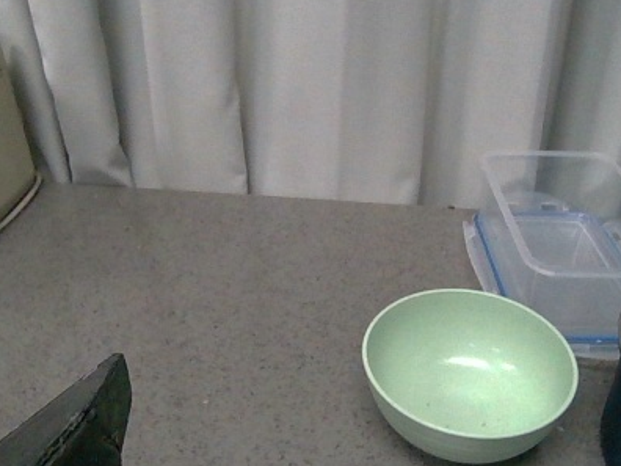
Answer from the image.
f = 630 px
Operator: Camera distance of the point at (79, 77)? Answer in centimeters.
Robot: 64.1 cm
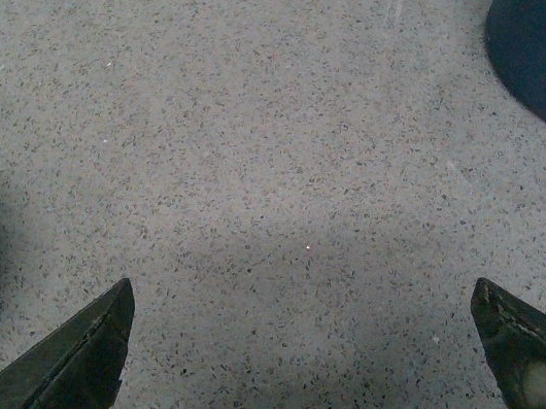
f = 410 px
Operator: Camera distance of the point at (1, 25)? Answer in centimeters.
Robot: 30.1 cm
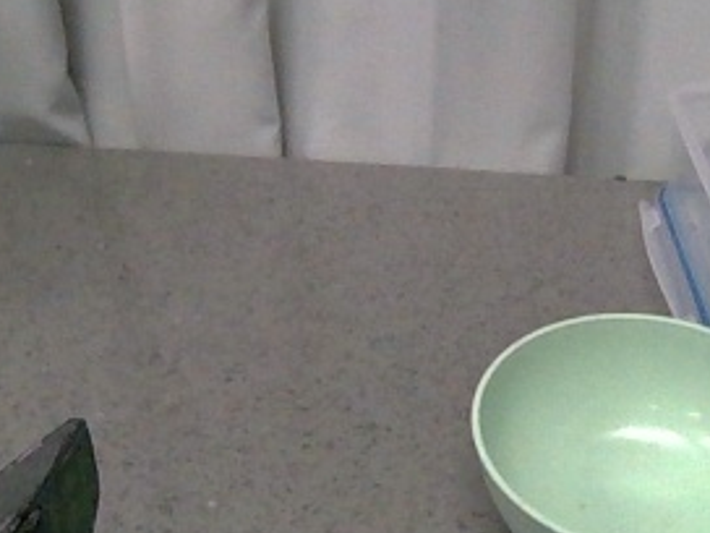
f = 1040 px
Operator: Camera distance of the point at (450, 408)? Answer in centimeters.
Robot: 49.0 cm
